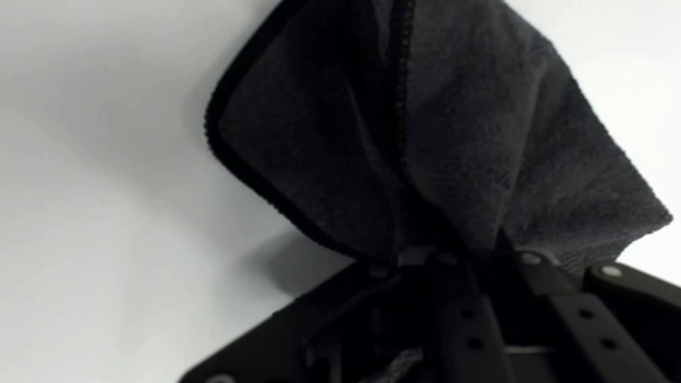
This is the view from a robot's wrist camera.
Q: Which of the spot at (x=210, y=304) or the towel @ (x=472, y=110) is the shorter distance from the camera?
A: towel @ (x=472, y=110)
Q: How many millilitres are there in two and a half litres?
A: 2,500 millilitres
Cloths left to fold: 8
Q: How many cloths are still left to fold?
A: There are 8 cloths left to fold.
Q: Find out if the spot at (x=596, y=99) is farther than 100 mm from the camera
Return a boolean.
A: True
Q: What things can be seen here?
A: A dark grey cloth, a black gripper and a white surface.
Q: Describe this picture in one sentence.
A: A black gripper holds a bunched-up dark grey cloth with stitched edges above a plain white surface.
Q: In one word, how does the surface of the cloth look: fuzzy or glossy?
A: Fuzzy
